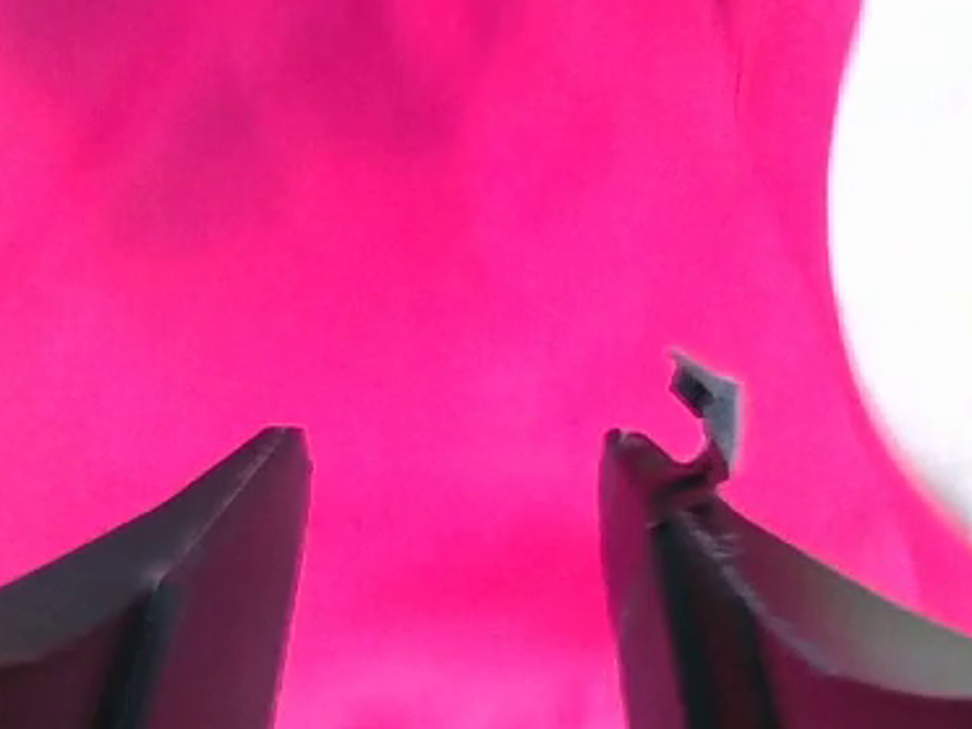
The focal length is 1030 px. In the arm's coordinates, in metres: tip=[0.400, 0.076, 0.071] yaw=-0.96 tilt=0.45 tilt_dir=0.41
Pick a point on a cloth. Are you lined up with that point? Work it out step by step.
Cloth: at (377, 100)
Spot straight below the gripper: (424, 307)
Gap right in the picture ≈ -0.009 m
Gap up in the picture ≈ 0.040 m
Picture right, in the arm's axes = (cos(yaw), sin(yaw)) = (cos(-0.96), sin(-0.96)) = (0.574, -0.819)
Picture up, in the arm's axes = (-sin(yaw), cos(yaw)) = (0.819, 0.574)
Move = gap right × picture right + gap up × picture up = -0.009 × (0.574, -0.819) + 0.040 × (0.819, 0.574) = (0.028, 0.030) m
Target = tip + move = (0.400, 0.076) + (0.028, 0.030) = (0.428, 0.106) m
Length of the move = √(0.028² + 0.030²) = 0.041 m
Lined up (within 0.02 m)? 0.041 ≥ 0.02, so no
